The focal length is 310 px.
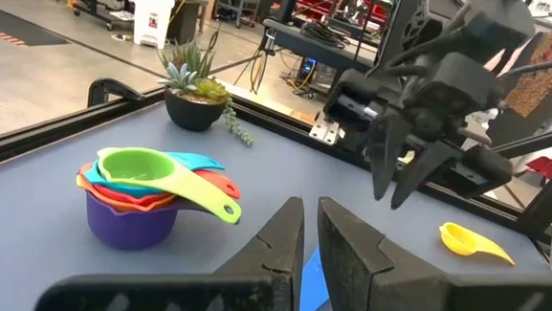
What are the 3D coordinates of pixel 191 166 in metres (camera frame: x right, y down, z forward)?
(-0.085, 0.011, 0.317)

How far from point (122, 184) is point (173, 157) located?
0.232 feet

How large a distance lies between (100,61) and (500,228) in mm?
3471

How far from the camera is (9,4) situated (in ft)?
12.077

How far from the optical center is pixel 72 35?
343.4 centimetres

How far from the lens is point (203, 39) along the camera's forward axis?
4625 mm

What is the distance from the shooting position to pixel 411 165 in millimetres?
301

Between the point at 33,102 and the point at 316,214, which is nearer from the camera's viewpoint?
the point at 316,214

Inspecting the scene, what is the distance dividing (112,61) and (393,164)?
11.500 ft

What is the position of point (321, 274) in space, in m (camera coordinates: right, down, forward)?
(0.049, 0.126, 0.327)

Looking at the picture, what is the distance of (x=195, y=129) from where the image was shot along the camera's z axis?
516 millimetres

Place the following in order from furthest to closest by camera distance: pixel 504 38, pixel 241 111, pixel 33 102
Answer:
pixel 33 102
pixel 241 111
pixel 504 38

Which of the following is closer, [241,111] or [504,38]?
[504,38]

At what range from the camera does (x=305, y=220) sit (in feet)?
0.278

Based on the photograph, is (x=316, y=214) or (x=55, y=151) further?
(x=55, y=151)

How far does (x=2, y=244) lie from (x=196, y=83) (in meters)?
0.311

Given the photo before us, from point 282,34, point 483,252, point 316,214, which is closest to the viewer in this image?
point 316,214

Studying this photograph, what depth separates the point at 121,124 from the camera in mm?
466

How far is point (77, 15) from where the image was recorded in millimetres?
4099

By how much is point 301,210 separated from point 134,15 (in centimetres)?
436.1

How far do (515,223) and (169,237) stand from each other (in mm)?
602

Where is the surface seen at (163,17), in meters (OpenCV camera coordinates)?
(-1.349, -1.650, 3.726)

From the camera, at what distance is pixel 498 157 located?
0.295 meters
